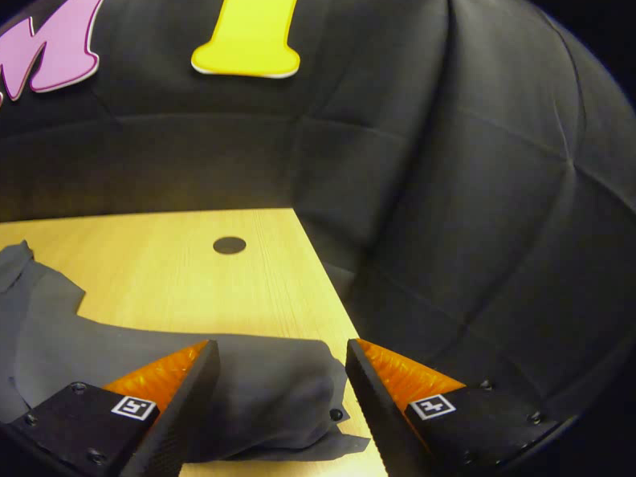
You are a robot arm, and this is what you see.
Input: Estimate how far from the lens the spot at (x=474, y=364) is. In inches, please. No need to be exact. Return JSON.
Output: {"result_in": 19}
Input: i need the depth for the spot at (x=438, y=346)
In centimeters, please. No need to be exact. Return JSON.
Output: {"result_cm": 52}
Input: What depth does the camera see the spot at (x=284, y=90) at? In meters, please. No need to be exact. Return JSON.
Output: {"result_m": 0.35}
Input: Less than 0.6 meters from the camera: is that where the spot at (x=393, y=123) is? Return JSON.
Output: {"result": true}
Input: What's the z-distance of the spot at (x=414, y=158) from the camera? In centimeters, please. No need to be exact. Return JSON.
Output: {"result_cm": 44}
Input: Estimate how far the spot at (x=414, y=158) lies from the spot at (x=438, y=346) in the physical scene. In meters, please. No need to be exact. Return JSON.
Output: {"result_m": 0.47}
